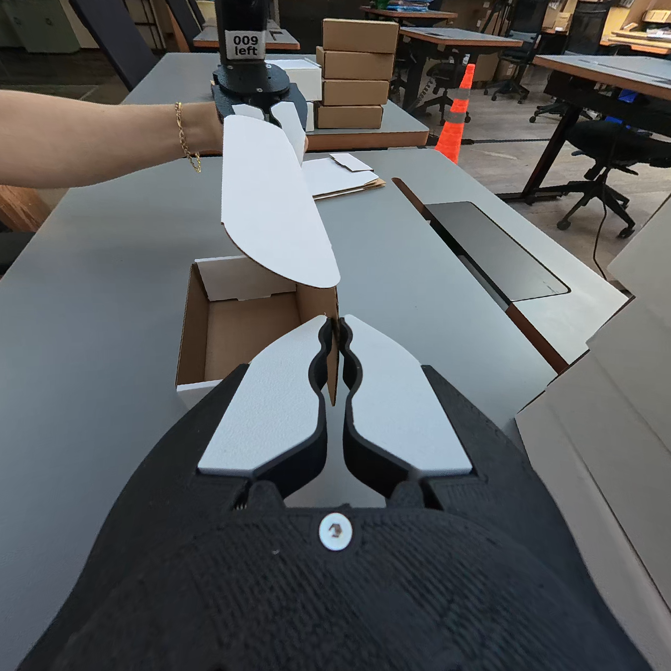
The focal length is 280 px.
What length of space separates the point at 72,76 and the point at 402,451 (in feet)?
21.845

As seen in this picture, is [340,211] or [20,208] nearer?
[340,211]

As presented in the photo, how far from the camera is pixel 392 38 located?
1.891 feet

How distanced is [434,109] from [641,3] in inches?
83.03

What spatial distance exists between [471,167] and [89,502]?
10.584 feet

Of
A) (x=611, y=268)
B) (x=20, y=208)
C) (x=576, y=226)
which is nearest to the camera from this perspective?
(x=611, y=268)

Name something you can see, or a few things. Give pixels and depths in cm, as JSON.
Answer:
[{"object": "box", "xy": [247, 326], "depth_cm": 30.7}, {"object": "dark inset panel", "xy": [493, 251], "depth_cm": 42.2}]

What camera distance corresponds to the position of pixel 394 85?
3.649 m

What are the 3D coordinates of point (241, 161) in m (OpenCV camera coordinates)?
(-0.054, -0.099, 0.161)

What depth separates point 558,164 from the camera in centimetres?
263.3

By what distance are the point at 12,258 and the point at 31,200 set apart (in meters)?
0.789

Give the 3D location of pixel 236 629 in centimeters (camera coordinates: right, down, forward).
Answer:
(-1.4, 4.1, 4.0)

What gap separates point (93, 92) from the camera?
3593 millimetres

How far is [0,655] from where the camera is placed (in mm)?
152

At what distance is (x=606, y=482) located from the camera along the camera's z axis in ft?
0.534

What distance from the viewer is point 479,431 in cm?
7.2

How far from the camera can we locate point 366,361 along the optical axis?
0.096 metres

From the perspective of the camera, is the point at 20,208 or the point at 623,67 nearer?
the point at 20,208
